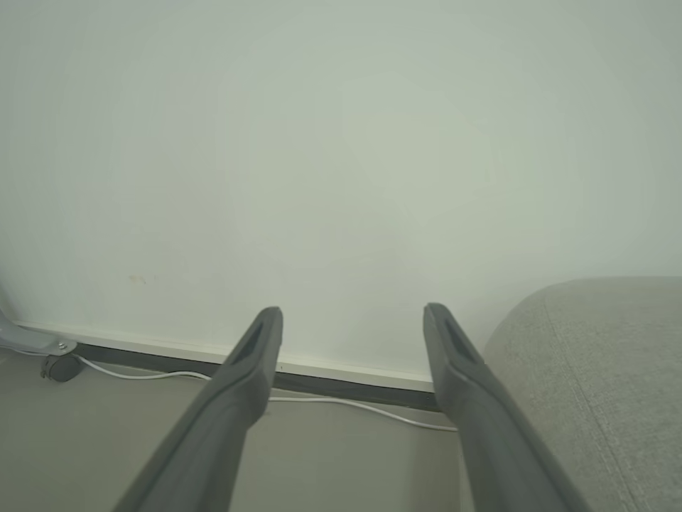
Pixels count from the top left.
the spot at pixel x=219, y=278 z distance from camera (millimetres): 589
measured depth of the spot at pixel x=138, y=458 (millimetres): 517
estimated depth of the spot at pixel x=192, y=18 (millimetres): 429
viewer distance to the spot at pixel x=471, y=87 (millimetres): 391
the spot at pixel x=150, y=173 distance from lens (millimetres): 533
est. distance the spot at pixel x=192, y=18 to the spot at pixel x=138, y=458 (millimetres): 613
